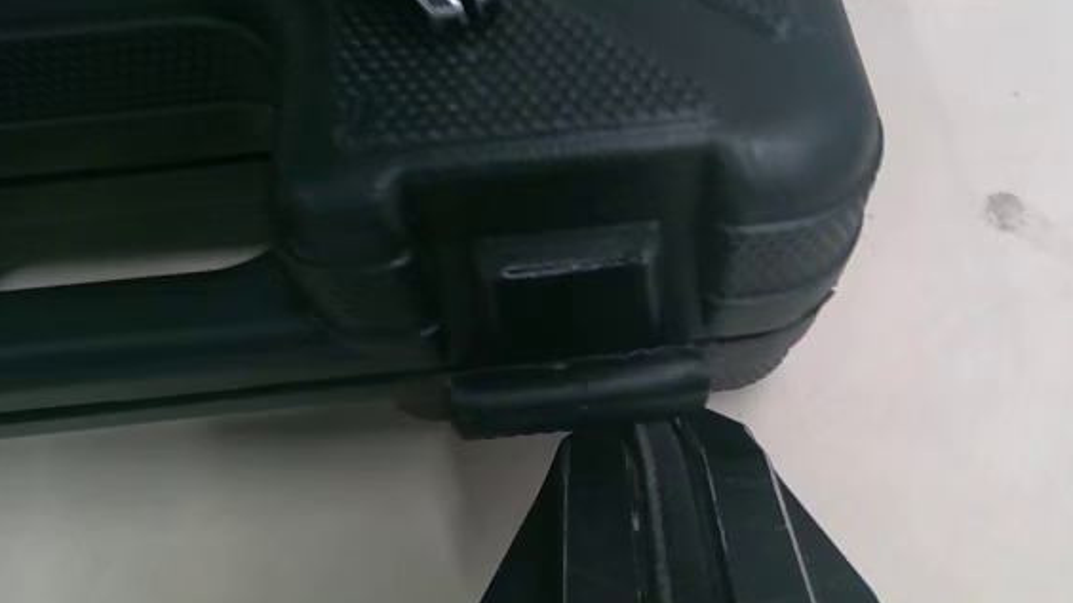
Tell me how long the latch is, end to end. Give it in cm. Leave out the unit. 2.9
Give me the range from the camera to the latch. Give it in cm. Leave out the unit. 7.9
